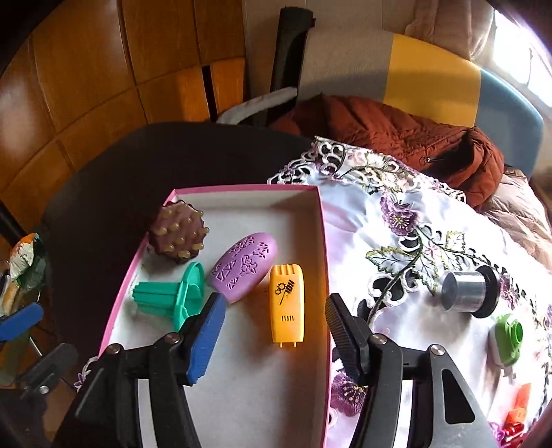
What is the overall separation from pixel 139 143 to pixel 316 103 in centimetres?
60.2

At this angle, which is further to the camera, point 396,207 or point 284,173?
point 284,173

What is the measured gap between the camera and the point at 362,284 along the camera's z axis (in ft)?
0.638

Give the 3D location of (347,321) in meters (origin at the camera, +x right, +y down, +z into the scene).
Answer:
(0.029, 0.033, 0.078)

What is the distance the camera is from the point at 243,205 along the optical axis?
0.259m

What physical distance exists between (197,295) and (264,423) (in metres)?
0.124

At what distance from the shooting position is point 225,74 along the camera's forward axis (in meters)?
0.895

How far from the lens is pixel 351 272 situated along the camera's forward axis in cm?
20.1

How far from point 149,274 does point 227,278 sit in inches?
4.19

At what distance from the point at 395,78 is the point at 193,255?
2.885 feet

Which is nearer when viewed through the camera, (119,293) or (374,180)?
(119,293)

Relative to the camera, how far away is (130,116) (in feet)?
2.054

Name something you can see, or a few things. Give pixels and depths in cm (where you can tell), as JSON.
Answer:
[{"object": "pink-rimmed white tray", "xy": [322, 241], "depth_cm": 18.6}, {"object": "rust jacket", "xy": [396, 138], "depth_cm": 48.0}, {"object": "yellow plastic case", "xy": [287, 303], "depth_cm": 15.1}, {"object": "floral cloth", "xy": [414, 224], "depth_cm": 23.7}, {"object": "brown knobbed massager", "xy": [177, 232], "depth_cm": 19.1}, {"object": "grey spool", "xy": [465, 293]}]

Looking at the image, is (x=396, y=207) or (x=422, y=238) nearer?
(x=422, y=238)

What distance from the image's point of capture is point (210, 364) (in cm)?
14.9

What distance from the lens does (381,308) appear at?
17.7 centimetres

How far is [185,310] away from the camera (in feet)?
0.488

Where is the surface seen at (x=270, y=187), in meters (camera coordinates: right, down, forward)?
(-0.005, -0.063, 0.244)
